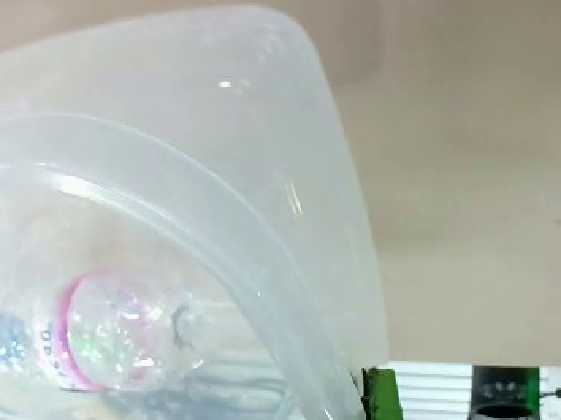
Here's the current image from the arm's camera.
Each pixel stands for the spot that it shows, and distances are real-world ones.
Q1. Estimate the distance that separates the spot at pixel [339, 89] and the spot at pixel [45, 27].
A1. 18 centimetres.

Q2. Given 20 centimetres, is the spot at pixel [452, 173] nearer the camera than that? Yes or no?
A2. No.

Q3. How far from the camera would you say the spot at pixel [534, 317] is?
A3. 36 centimetres.

